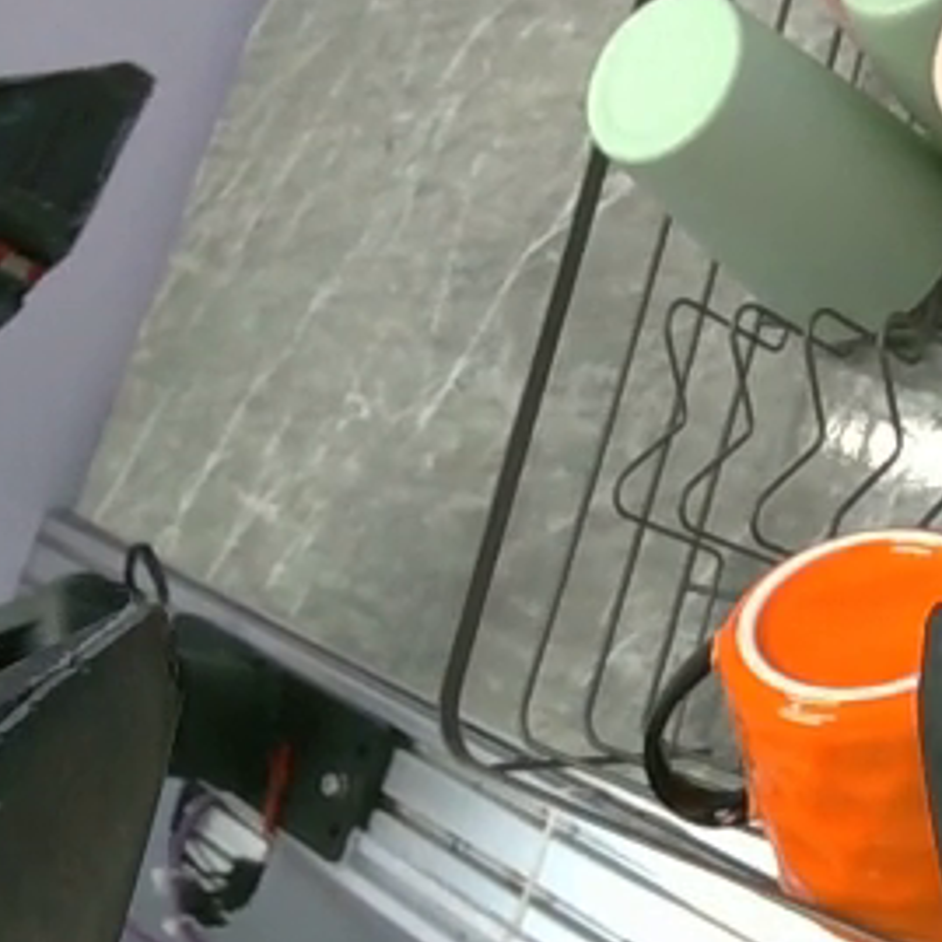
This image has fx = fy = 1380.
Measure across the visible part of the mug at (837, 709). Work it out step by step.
Actual span ≈ 10.2 cm
Opposite edges: (786, 888), (889, 531)
Apparent span = √((889 − 786)² + (888 − 531)²) = 372 px
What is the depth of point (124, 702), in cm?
13.3
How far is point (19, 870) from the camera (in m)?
0.109
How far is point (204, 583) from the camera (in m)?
0.790
